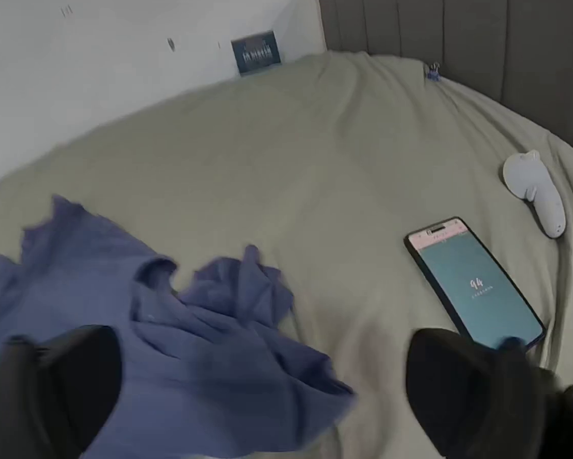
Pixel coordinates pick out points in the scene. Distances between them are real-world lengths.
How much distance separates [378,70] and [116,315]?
70.7 cm

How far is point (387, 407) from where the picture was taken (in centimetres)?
18.9

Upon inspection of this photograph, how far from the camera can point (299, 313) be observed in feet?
0.854

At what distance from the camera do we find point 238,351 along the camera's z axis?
0.724ft

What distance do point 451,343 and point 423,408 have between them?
2.4 cm

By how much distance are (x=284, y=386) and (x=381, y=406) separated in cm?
7.7

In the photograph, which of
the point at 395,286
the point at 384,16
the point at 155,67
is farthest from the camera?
the point at 155,67

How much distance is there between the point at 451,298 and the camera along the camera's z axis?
237 millimetres

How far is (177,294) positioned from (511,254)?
359 millimetres

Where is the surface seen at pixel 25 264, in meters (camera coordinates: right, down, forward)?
(-0.424, 0.071, 0.342)

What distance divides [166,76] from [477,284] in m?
1.140

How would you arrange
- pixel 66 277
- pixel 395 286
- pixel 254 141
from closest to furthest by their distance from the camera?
1. pixel 395 286
2. pixel 66 277
3. pixel 254 141

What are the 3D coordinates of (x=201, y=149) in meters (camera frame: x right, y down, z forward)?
(-0.161, -0.151, 0.516)

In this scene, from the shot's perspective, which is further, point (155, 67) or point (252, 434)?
point (155, 67)

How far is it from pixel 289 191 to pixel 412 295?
0.204 meters

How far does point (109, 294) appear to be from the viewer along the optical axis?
0.286 metres

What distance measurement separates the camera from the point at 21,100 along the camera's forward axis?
28.89 inches

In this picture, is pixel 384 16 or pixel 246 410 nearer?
pixel 246 410

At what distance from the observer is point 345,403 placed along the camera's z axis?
7.37 inches

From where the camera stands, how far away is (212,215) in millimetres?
374

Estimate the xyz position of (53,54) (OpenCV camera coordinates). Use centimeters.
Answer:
(-86.4, -63.2, 69.7)

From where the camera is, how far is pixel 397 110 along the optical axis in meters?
0.470

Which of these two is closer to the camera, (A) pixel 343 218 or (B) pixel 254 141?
(A) pixel 343 218
